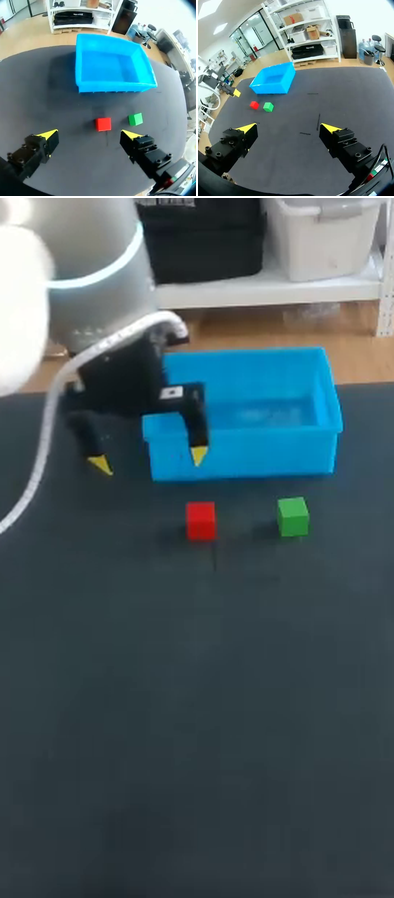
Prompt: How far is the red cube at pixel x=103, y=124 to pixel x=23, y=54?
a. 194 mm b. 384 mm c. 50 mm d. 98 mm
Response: b

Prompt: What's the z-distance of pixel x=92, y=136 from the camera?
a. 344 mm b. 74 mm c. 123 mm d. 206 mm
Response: d

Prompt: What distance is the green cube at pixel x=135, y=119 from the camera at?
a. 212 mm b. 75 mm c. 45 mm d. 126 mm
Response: a

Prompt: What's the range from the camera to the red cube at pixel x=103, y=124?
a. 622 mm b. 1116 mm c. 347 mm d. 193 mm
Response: d

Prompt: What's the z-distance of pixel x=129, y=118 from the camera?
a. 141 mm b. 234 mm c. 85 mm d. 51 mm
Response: b

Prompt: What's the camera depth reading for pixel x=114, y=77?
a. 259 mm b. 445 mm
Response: a

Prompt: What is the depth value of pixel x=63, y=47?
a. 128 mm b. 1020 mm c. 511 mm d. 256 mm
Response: d

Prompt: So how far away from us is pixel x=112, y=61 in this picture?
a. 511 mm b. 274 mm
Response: b

